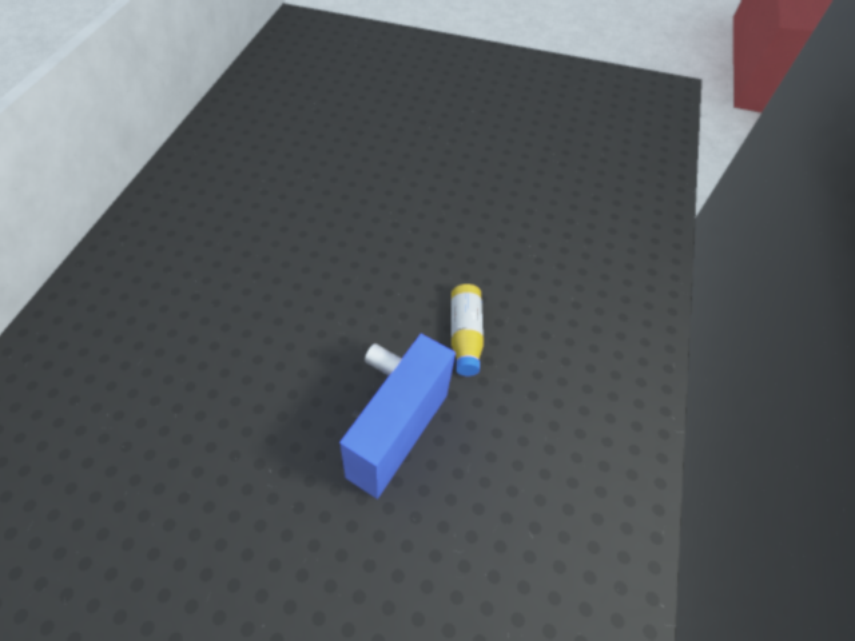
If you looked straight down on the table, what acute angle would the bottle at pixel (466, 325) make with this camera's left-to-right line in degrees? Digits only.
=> 89
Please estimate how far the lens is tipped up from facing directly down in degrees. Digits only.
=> 35
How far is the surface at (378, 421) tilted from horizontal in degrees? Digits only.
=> 0
